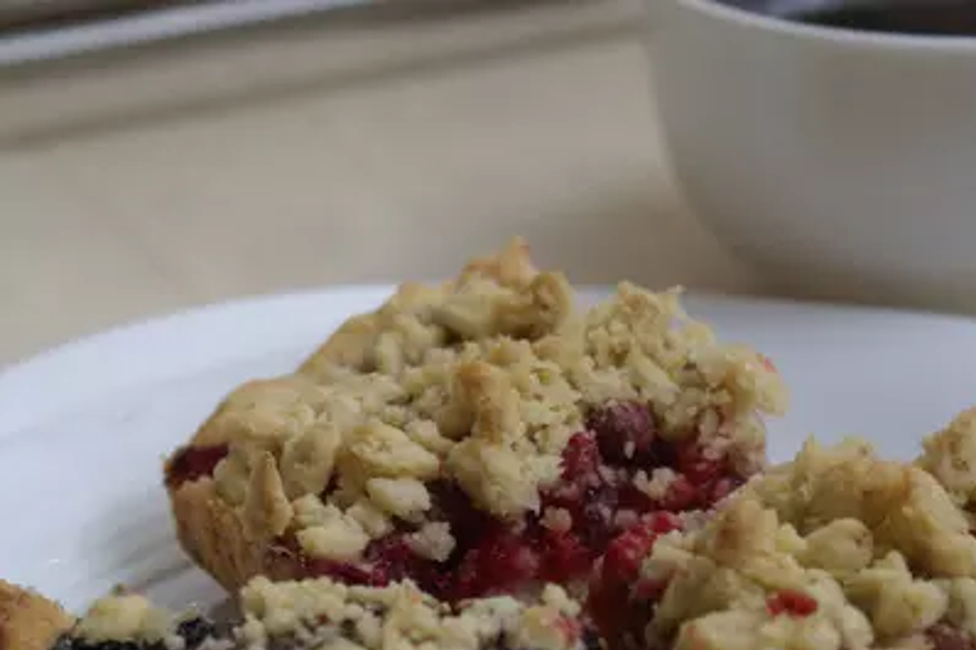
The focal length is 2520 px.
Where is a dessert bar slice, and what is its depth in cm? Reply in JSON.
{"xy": [474, 437], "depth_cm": 32.0}
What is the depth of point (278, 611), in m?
0.280
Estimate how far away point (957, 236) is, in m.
0.384
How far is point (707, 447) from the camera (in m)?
0.331
